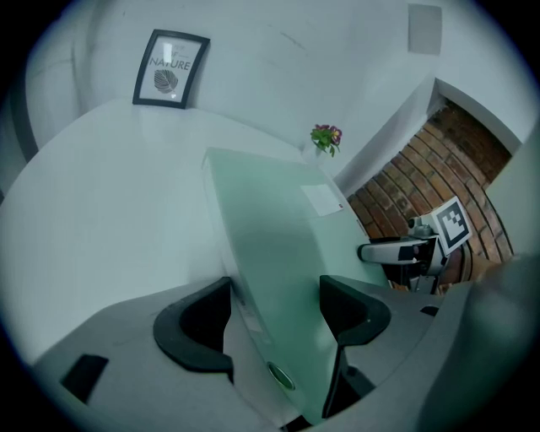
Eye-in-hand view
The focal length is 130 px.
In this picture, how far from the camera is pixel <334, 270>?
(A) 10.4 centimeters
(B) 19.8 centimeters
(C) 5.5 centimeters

A

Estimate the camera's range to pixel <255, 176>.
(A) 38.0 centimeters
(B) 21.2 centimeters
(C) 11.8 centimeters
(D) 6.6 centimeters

C

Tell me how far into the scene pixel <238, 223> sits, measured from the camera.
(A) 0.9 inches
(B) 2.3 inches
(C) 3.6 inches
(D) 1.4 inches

C

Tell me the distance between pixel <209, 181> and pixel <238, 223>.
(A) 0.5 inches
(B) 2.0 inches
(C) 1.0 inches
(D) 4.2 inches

B

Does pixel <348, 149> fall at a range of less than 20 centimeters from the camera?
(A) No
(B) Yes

A

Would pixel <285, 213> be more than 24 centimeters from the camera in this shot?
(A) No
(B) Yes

A

